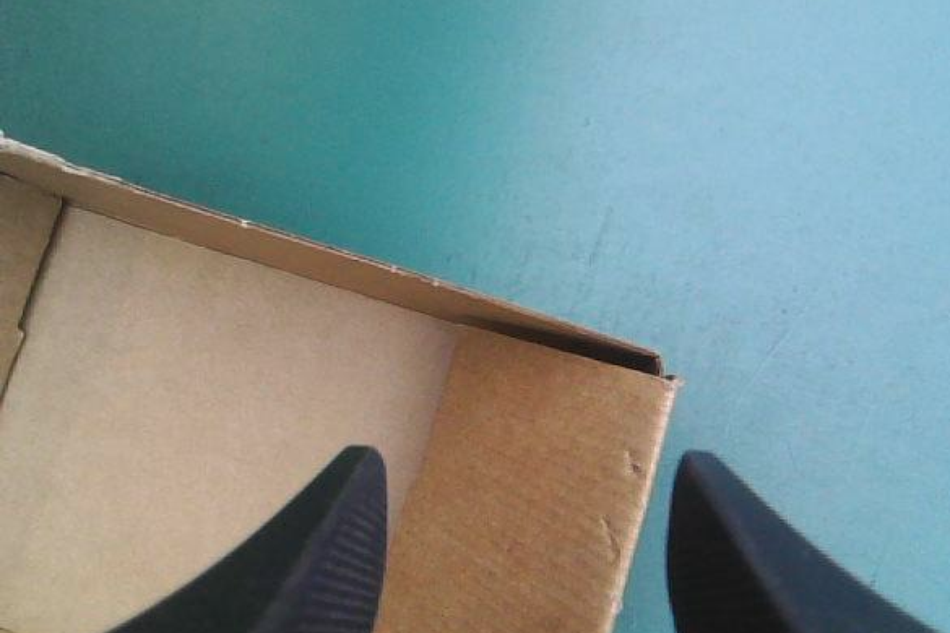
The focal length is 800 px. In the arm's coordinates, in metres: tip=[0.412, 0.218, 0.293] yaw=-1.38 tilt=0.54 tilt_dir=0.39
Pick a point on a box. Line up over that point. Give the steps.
Box: pixel (197, 356)
Where the gripper would land: (577, 461)
Offset right in the picture ≈ -0.152 m
Offset up in the picture ≈ 0.040 m
Picture right, in the arm's axes = (cos(yaw), sin(yaw)) = (cos(-1.38), sin(-1.38)) = (0.190, -0.982)
Picture up, in the arm's axes = (-sin(yaw), cos(yaw)) = (0.982, 0.190)
Move = offset right · picture right + offset up · picture up = -0.152 · (0.190, -0.982) + 0.040 · (0.982, 0.190) = (0.010, 0.157) m
Target = tip + move = (0.412, 0.218) + (0.010, 0.157) = (0.422, 0.375) m
Length of the move = √(0.010² + 0.157²) = 0.157 m
Lined up to begin with (within 0.02 m)? 0.157 ≥ 0.02, so no
